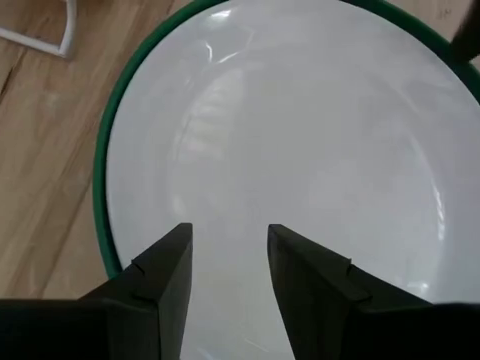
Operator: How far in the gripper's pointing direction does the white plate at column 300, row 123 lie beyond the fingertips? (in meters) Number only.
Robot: 0.120
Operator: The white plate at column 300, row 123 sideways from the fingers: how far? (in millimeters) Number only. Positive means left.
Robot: -56
